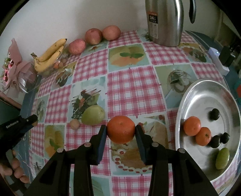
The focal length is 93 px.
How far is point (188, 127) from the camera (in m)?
0.123
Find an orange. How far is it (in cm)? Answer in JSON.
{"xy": [120, 129], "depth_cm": 10.9}
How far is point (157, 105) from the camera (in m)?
0.175
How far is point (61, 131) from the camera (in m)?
0.207
